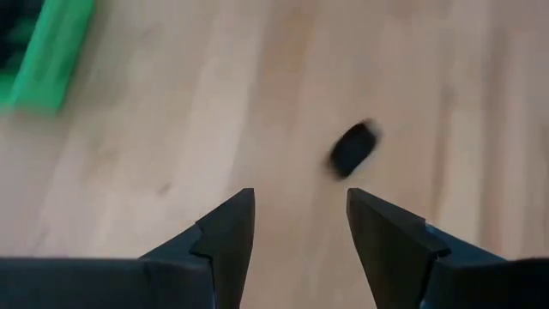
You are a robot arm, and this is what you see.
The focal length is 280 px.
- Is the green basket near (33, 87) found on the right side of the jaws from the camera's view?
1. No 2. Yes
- 1
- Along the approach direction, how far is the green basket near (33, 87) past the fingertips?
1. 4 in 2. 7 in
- 1
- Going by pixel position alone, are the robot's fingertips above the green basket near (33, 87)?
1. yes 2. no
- 2
